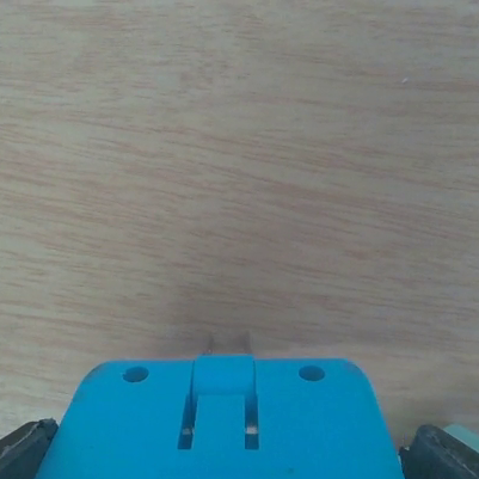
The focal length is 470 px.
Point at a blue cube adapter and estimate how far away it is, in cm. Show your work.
Position in the image: (204, 465)
Edge pixels: (42, 464), (398, 464)
Size in pixels = 398 - 42 = 356 px
Physical size: about 6.3 cm
Distance = focal length * physical size / size in pixels = 470 * 6.3 / 356 = 8.3 cm
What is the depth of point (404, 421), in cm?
13.5
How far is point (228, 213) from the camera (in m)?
0.134
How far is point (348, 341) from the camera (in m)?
0.135
